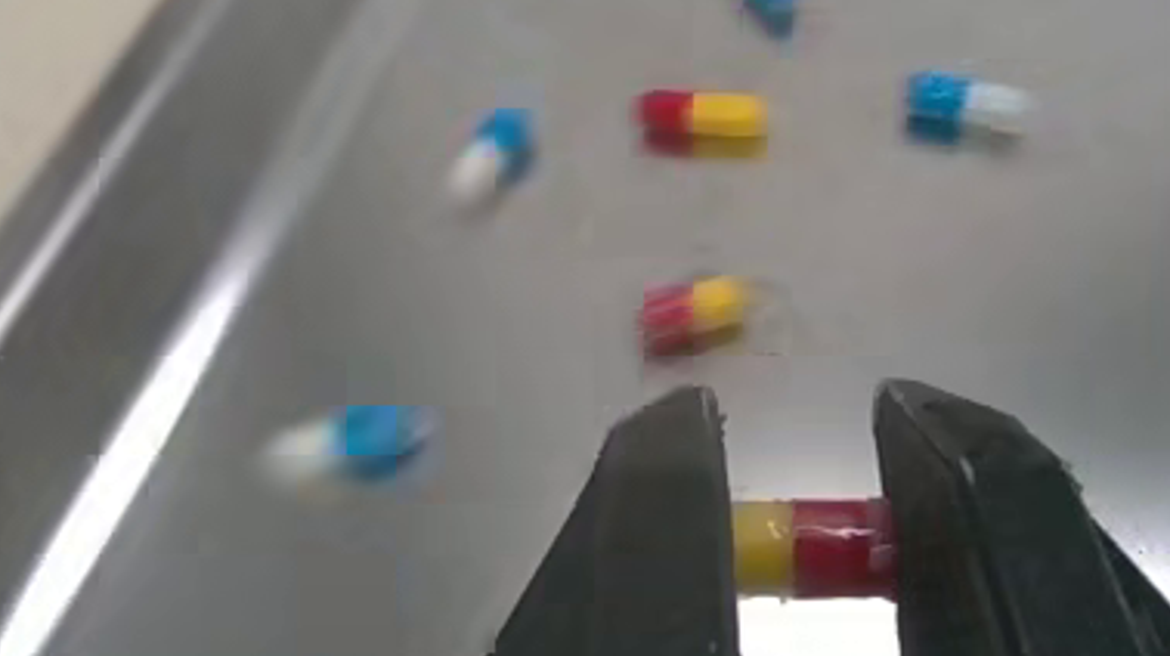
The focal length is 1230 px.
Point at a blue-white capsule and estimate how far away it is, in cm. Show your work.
Position in the image: (951, 106)
Edges: (908, 100), (1027, 120)
Span in the image = √((1027 − 908)² + (120 − 100)²) = 121 px
Real span ≈ 2.0 cm
Depth = focal length × real span ÷ span in the image = 1230 × 2.0 ÷ 121 = 20.3 cm
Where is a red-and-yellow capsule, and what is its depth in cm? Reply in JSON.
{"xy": [812, 546], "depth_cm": 9.6}
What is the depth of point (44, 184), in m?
0.19
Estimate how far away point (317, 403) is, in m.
0.19
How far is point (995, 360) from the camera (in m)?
0.18
